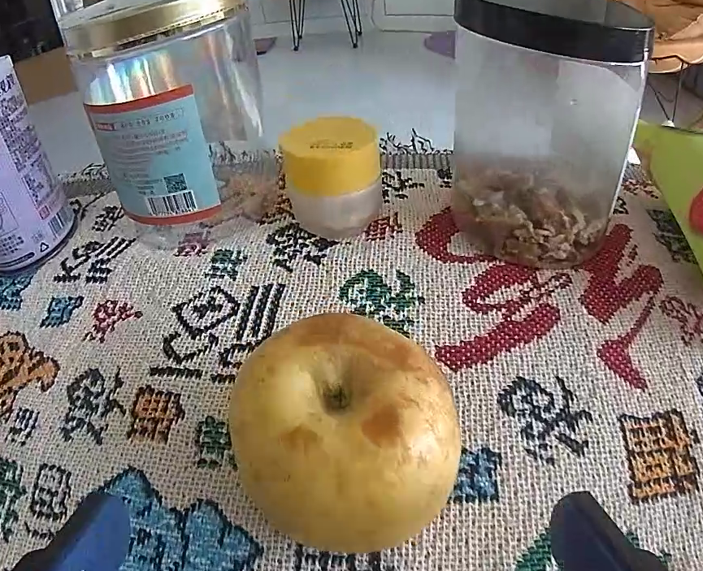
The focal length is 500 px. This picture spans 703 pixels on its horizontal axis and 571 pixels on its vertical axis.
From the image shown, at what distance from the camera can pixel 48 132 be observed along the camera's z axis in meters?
1.85

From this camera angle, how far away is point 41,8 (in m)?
2.13

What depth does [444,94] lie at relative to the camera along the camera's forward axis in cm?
162.4

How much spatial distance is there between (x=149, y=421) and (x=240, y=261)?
9.0cm

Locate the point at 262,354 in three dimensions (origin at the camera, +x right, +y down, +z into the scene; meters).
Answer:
(-0.023, 0.018, 0.128)

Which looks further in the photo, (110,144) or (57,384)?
(110,144)

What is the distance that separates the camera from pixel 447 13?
2133 mm

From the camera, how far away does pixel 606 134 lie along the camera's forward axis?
0.585ft

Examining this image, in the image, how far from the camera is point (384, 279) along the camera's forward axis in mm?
216

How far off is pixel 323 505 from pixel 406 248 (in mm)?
143

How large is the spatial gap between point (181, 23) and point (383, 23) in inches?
91.95

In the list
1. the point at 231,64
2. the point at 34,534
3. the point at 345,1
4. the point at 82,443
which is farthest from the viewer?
the point at 345,1

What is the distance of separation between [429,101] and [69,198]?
1452 millimetres

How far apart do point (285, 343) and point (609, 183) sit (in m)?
0.16

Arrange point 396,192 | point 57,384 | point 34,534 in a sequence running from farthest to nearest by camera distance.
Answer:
point 396,192 → point 57,384 → point 34,534

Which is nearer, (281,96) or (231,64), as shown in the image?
(231,64)

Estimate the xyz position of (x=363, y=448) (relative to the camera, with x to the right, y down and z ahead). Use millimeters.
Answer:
(3, 37, 109)

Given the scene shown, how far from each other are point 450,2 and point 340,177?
7.674 feet

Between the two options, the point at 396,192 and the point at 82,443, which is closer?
the point at 82,443

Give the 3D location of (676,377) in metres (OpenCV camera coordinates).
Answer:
(0.131, 0.032, 0.168)

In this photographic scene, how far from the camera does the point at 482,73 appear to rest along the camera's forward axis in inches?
7.29

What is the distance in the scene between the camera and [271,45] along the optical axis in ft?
7.13

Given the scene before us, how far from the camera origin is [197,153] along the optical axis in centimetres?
21.2
